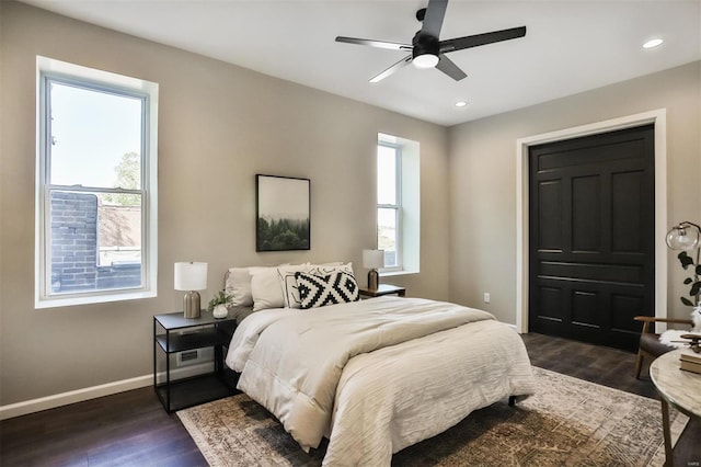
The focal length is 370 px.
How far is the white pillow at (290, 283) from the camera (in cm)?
312.5
